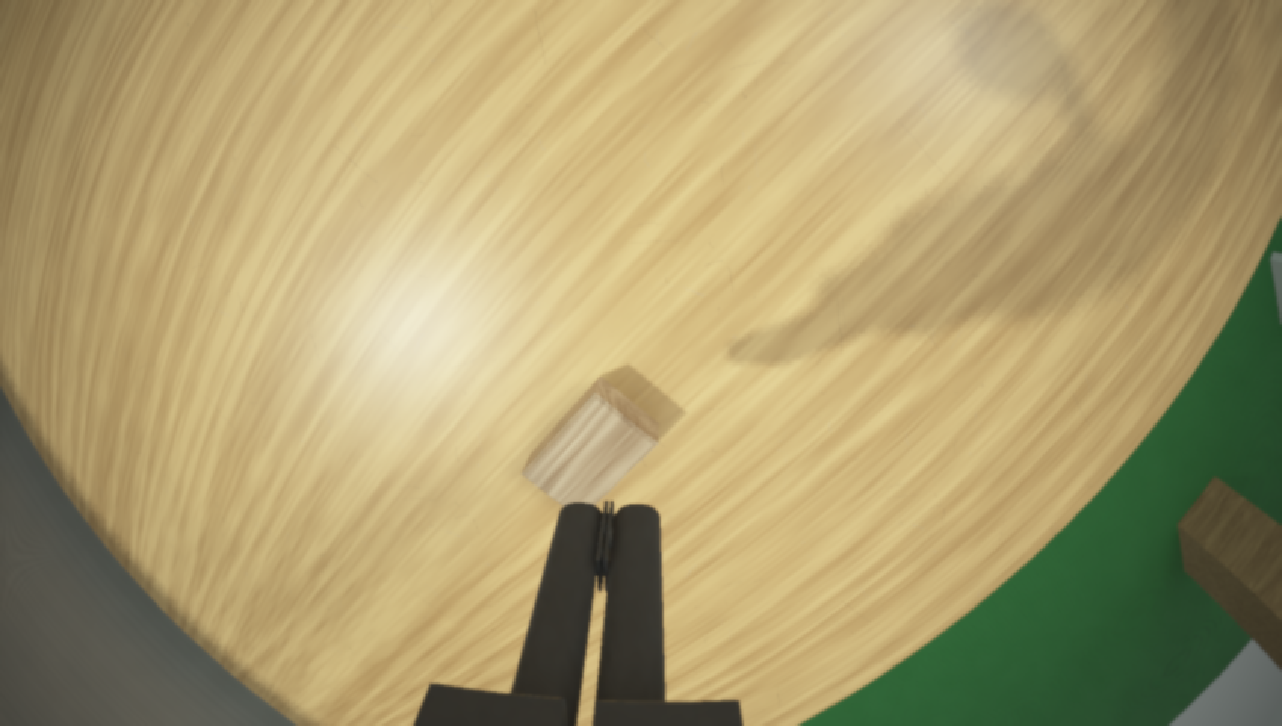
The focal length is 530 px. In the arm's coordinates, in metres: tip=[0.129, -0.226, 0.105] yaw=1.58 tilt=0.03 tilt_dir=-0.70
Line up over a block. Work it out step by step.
Block: pixel (591, 446)
Where the gripper would land: (624, 419)
Offset right in the picture ≈ -0.013 m
Offset up in the picture ≈ -0.012 m
Picture right, in the arm's axes = (cos(yaw), sin(yaw)) = (cos(1.58), sin(1.58)) = (-0.009, 1.000)
Picture up, in the arm's axes = (-sin(yaw), cos(yaw)) = (-1.000, -0.009)
Move = offset right × picture right + offset up × picture up = -0.013 × (-0.009, 1.000) + (-0.012) × (-1.000, -0.009) = (0.012, -0.013) m
Goal = tip + move = (0.129, -0.226) + (0.012, -0.013) = (0.141, -0.239) m
Distance to move = √(0.012² + (-0.013)²) = 0.018 m
Lined up before moving (within 0.02 m)? 0.018 < 0.02, so yes
